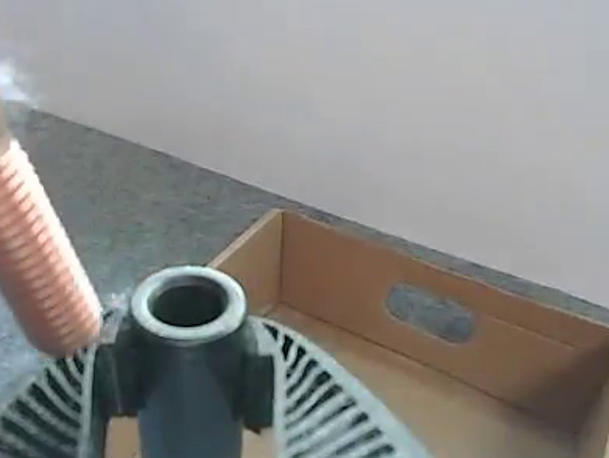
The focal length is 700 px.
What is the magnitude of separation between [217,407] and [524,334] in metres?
0.274

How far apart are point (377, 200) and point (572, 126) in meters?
0.140

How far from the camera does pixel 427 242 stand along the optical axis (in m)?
0.488

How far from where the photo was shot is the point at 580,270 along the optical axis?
1.462ft

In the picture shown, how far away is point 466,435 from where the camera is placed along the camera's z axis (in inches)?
14.16

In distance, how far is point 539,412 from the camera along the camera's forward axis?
376mm

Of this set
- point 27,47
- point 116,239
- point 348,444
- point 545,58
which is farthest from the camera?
point 27,47

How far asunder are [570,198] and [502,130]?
0.057 m

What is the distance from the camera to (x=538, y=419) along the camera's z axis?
1.219 ft

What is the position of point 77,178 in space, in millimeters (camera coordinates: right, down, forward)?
(-177, -39, 540)

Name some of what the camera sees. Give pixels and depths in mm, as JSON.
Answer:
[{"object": "open cardboard box", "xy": [572, 379], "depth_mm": 356}, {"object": "dark sleeve", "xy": [187, 373], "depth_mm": 108}]

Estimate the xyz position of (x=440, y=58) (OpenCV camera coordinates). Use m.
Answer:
(0.080, -0.100, 0.414)

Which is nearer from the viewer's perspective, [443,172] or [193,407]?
[193,407]

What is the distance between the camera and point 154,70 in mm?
530

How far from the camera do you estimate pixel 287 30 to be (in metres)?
0.454

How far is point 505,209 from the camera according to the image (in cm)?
44.7

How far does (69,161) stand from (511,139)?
1.124 ft

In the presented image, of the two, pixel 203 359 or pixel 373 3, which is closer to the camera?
pixel 203 359
